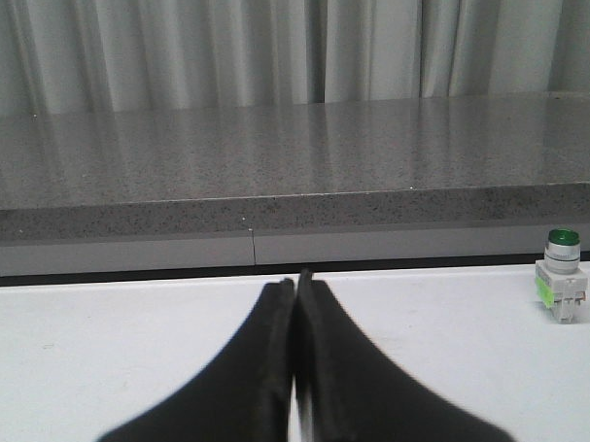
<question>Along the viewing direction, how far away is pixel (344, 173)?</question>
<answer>about 56.7 centimeters</answer>
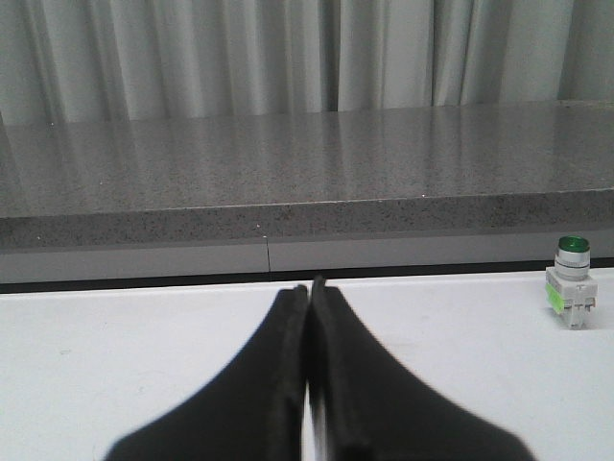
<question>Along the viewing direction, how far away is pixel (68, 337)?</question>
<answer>about 46.0 centimeters</answer>
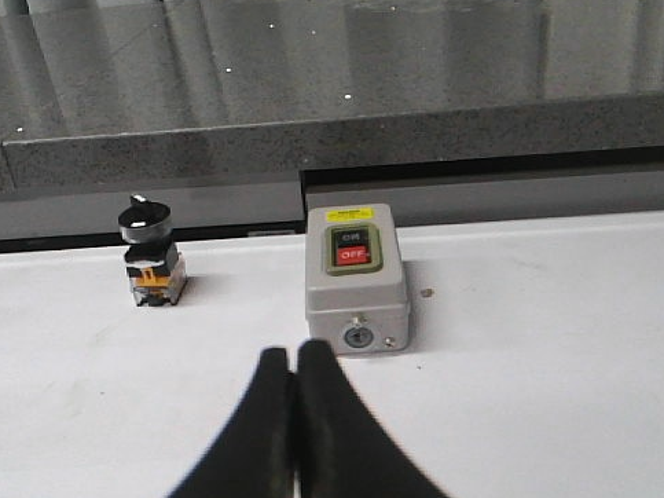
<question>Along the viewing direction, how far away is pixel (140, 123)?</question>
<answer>about 50.7 centimeters</answer>
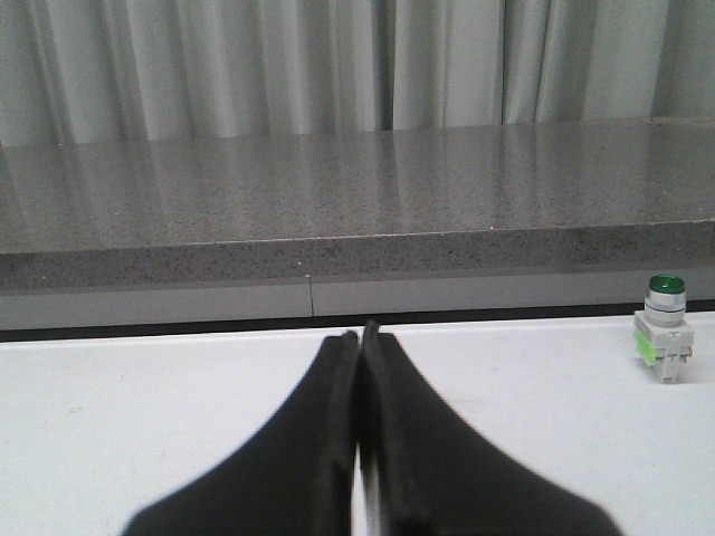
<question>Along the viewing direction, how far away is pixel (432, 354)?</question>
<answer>about 49.0 centimeters</answer>
